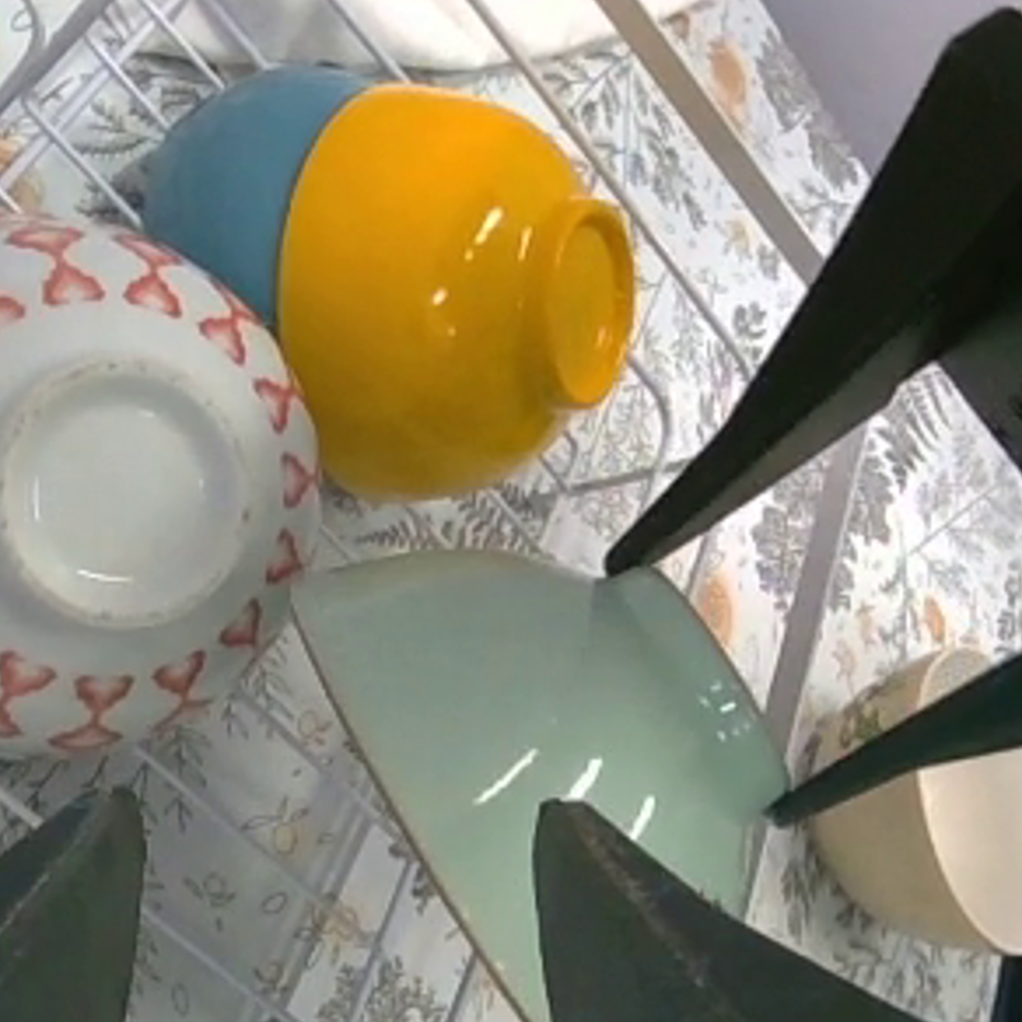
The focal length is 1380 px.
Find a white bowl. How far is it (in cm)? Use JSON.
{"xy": [43, 463], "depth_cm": 24.5}
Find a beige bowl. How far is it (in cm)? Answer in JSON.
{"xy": [985, 855], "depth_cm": 55.1}
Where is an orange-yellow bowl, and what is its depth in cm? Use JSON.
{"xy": [456, 281], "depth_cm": 32.7}
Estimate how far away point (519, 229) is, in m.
0.330
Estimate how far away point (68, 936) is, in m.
0.113
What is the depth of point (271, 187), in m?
0.334
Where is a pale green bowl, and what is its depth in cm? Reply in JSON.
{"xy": [502, 684], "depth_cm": 24.0}
